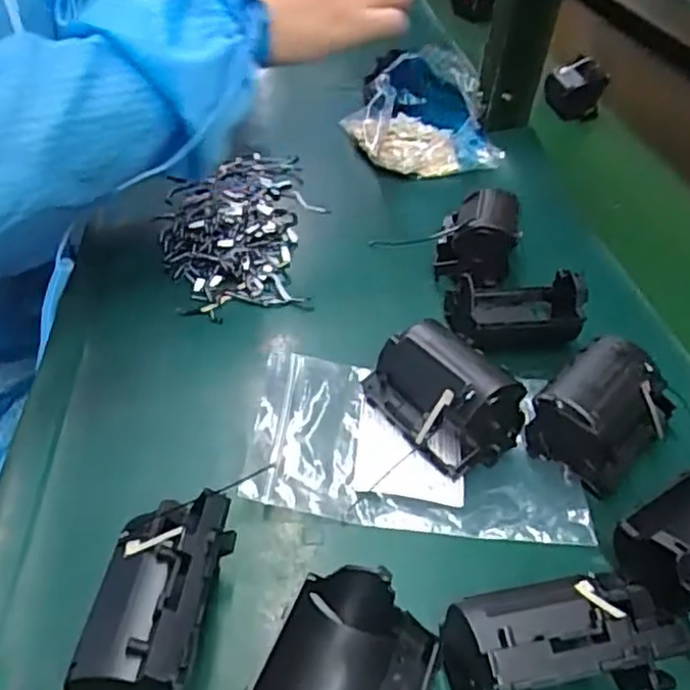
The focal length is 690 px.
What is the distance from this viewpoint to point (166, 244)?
0.458 m

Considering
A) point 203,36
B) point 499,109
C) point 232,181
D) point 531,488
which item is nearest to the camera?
point 531,488

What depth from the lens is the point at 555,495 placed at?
0.320 meters

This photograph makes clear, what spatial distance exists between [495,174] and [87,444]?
1.274ft

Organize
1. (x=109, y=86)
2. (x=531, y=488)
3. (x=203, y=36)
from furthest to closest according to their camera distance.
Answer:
(x=203, y=36)
(x=109, y=86)
(x=531, y=488)

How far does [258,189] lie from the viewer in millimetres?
519

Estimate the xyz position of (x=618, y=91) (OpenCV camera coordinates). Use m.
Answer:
(0.629, -0.584, 1.596)

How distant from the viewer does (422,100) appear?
2.016ft

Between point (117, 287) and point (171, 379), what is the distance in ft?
0.283

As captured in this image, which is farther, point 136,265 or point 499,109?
point 499,109

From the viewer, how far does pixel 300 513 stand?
0.303 metres

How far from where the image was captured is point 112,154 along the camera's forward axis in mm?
382

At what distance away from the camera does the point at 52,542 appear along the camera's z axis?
0.941ft

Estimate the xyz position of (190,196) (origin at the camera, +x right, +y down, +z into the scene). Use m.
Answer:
(-0.113, -0.109, 0.502)

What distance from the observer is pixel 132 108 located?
1.243ft

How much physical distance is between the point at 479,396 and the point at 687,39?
4.832ft

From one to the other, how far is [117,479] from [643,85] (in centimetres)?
162.3

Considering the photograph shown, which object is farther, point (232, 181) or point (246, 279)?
point (232, 181)

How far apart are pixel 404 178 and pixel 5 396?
34.9 cm

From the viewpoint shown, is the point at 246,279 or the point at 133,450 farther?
the point at 246,279

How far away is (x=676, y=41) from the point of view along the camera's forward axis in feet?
4.762

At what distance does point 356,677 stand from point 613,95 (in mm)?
1649

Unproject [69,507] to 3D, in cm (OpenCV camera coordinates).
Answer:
(-12.1, 7.1, 30.2)
